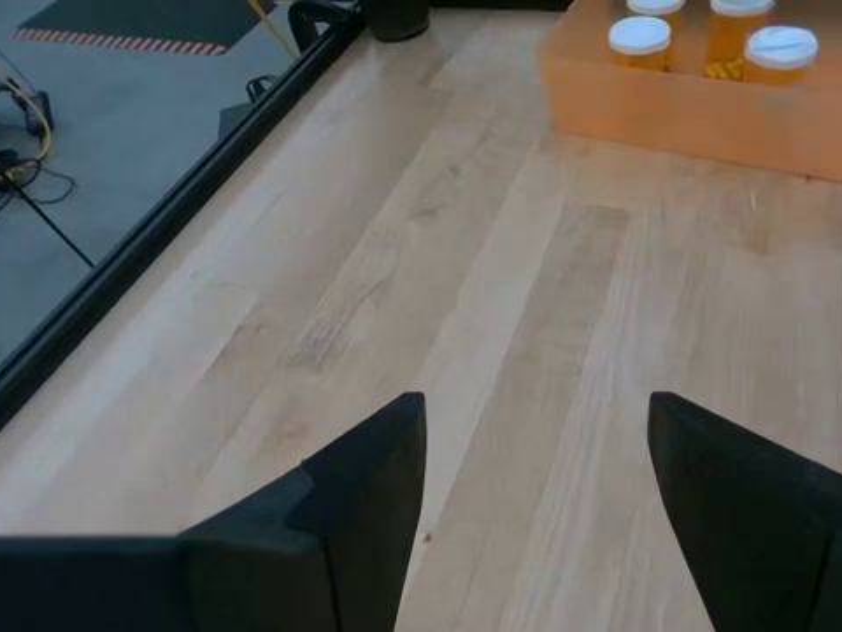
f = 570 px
### Which horizontal side of the robot's hand does the orange bin seen at [813, 129] occupy in the photo?
Right.

### Say the gripper slides left. Does it end up farther from the white cap seen at [783, 46]? Reply YES or NO.
YES.

